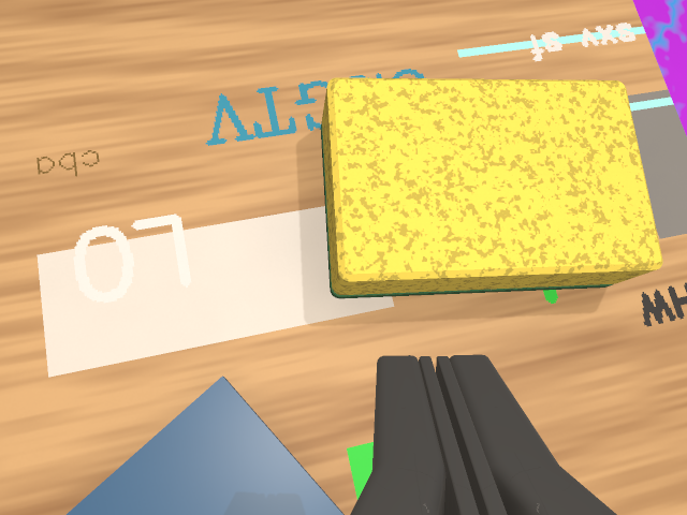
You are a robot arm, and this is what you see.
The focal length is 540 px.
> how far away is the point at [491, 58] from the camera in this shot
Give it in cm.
23.7
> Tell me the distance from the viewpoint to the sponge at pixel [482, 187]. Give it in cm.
18.4
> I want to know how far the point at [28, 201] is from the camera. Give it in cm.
19.8
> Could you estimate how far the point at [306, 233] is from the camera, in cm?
20.7
